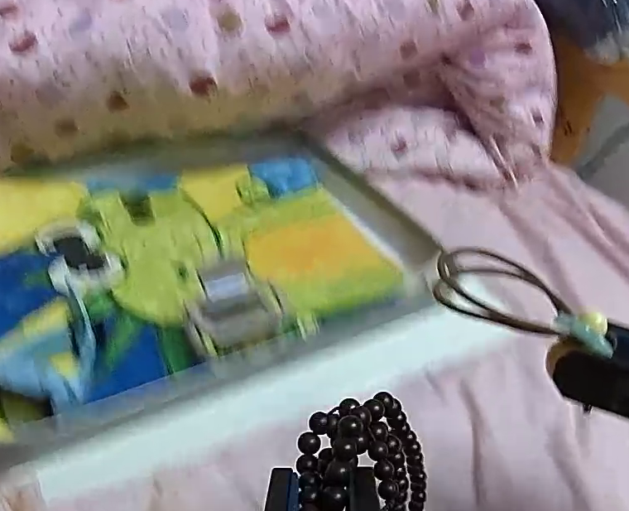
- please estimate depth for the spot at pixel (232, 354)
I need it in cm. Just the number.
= 27.5
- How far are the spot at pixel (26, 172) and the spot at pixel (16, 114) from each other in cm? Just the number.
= 6.9
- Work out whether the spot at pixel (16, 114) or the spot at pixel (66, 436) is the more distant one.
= spot at pixel (16, 114)
